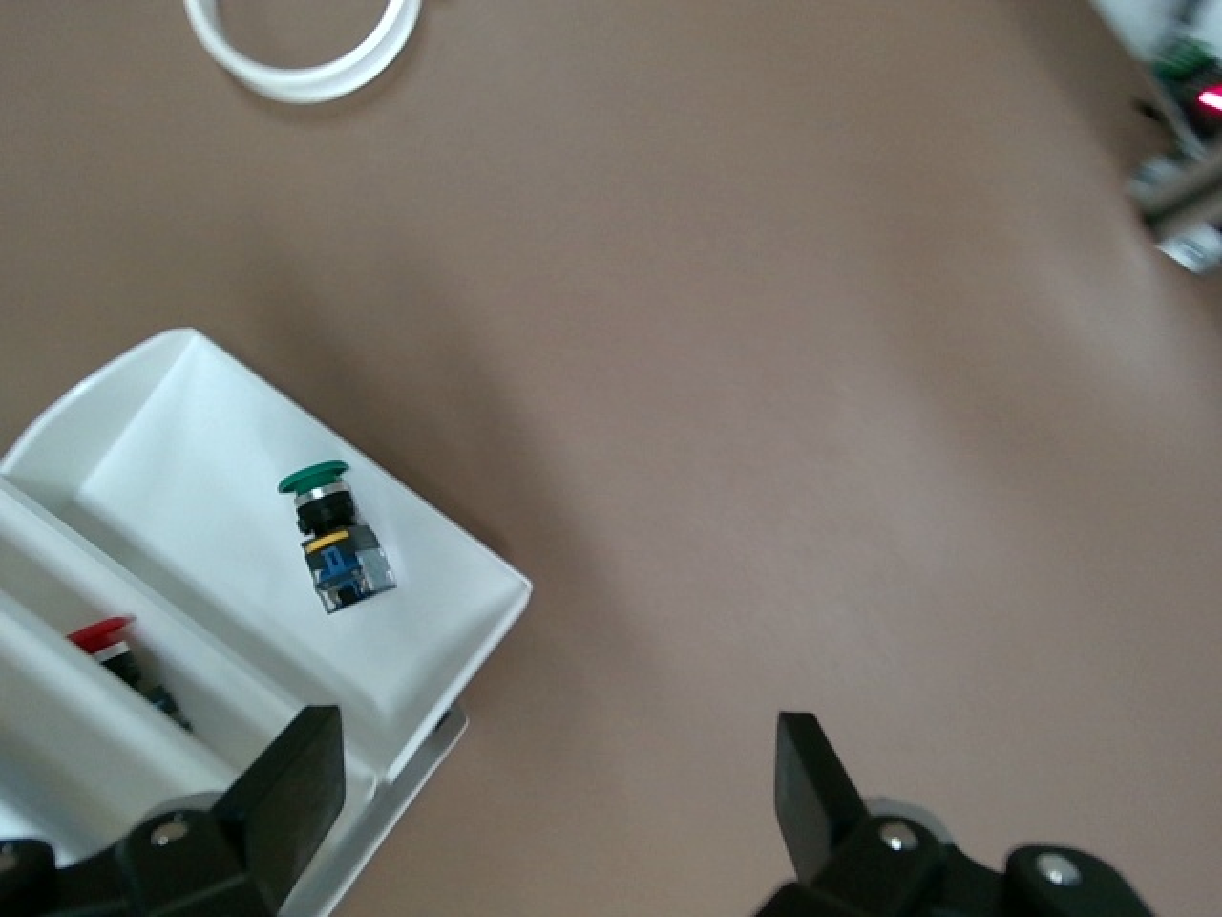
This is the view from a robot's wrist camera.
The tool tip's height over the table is 33.4 cm.
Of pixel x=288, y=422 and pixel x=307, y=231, pixel x=288, y=422 is higher.
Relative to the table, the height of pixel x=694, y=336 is 0.0 cm.
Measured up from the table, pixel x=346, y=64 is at 1.6 cm.
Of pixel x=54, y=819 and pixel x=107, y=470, pixel x=107, y=470 is lower.
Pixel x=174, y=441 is 6.1 cm above the table.
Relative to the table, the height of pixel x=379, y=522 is 6.9 cm.
